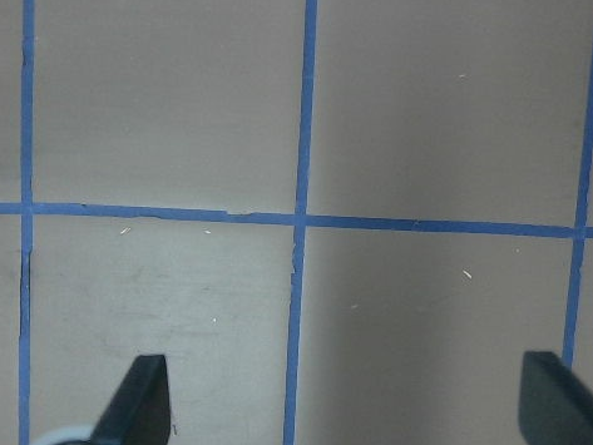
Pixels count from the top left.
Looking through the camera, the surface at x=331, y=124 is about 0.498 m away.
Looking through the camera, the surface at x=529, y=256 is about 0.503 m away.
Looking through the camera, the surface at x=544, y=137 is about 0.493 m away.
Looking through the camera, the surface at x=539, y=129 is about 0.493 m away.
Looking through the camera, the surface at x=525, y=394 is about 0.141 m away.
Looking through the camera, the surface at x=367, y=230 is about 0.505 m away.
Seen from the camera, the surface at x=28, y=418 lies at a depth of 0.529 m.
